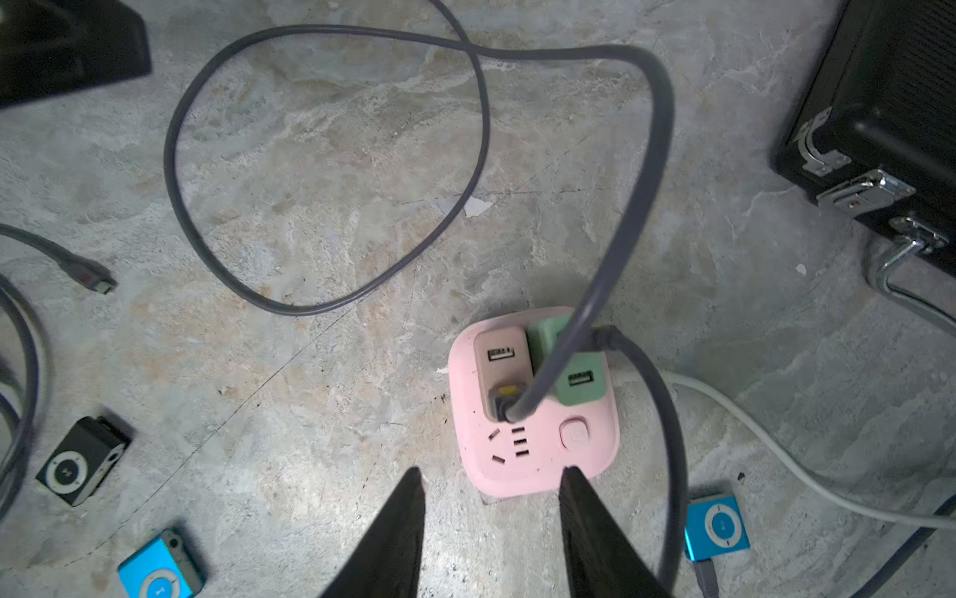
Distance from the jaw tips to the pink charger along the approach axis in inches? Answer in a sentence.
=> For the fingertips to be even with the pink charger, the arm must advance 3.0 inches.
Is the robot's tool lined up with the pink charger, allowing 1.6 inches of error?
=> no
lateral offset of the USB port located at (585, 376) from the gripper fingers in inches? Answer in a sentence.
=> The TCP must translate sideways to align with the USB port located at (585, 376), by 1.9 inches to the right.
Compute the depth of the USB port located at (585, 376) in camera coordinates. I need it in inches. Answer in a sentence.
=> The picture puts the USB port located at (585, 376) at a depth of 6.6 inches.
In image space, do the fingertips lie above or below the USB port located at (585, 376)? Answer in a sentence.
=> In the image, the fingertips are below the USB port located at (585, 376).
